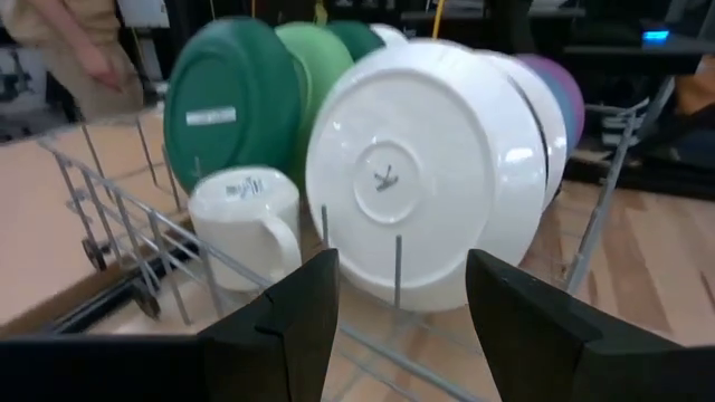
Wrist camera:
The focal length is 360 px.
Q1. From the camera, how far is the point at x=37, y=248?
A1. 48.9 centimeters

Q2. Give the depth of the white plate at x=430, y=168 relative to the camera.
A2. 26.3 centimeters

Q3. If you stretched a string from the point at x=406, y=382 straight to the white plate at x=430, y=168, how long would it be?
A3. 18.6 centimeters

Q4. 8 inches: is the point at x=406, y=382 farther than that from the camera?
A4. Yes

